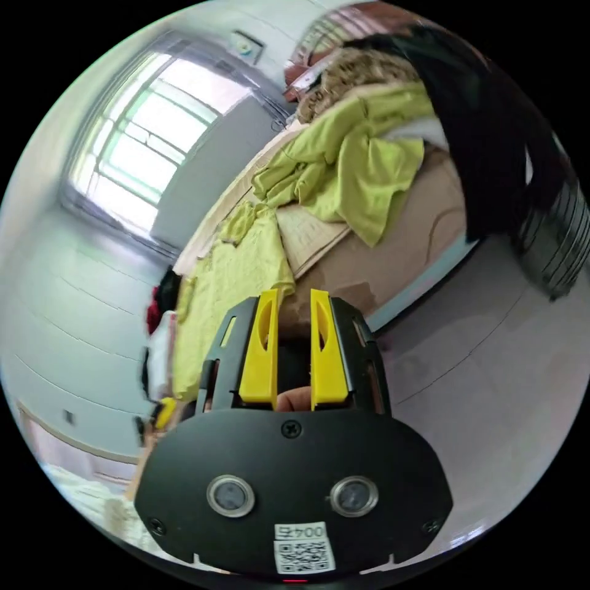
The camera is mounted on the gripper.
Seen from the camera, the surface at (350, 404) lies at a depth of 5.8 cm.
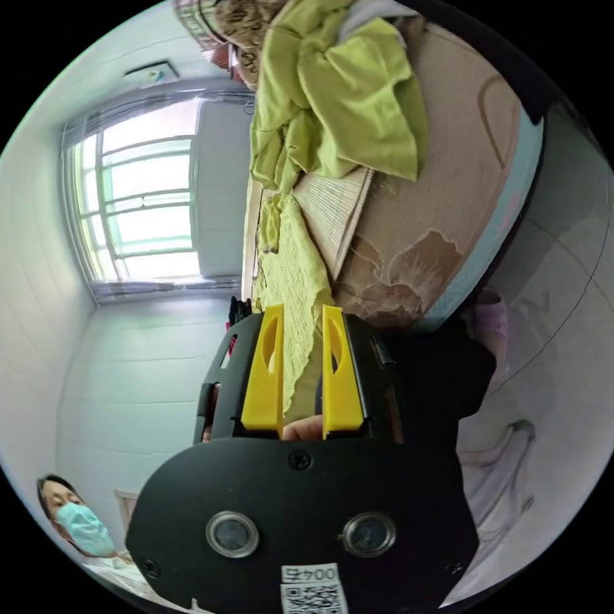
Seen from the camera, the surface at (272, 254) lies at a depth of 67.5 cm.
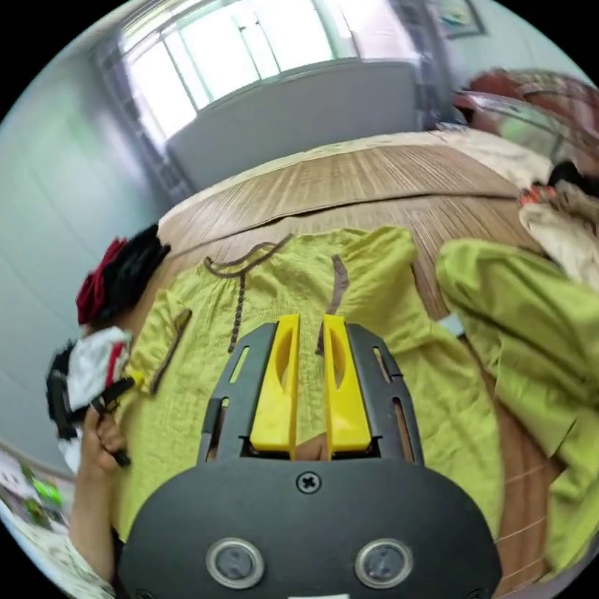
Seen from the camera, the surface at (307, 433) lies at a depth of 18.0 cm.
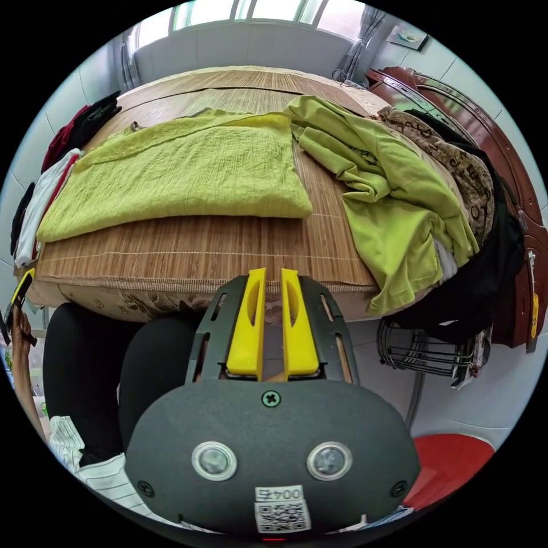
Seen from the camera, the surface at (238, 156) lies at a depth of 24.5 cm.
